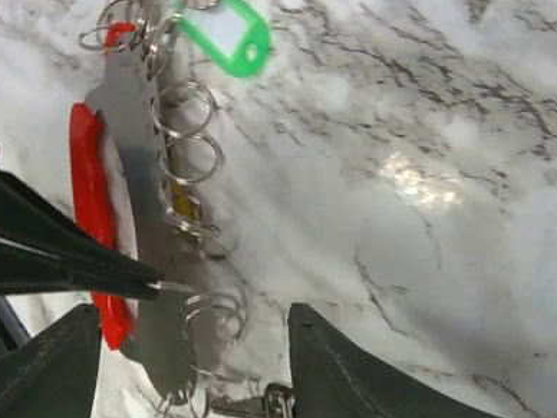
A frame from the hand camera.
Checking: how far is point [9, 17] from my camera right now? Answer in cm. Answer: 29.5 cm
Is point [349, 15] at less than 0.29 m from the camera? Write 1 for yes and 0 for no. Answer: 1
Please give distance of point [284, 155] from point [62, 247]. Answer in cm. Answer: 8.0 cm
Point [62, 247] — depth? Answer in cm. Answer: 17.2 cm
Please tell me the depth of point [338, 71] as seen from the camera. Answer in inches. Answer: 7.1 in
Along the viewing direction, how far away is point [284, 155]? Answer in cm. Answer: 19.6 cm
